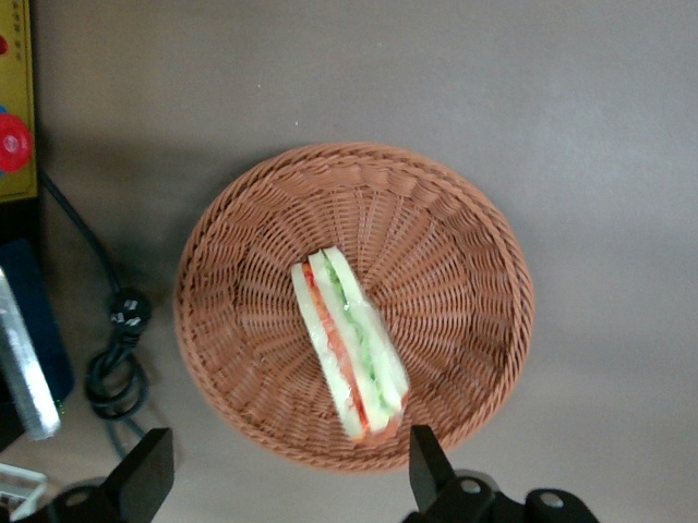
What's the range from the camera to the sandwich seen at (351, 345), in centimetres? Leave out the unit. 32.1
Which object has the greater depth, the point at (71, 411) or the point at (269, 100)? point at (71, 411)
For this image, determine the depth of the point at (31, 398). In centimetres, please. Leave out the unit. 31.5
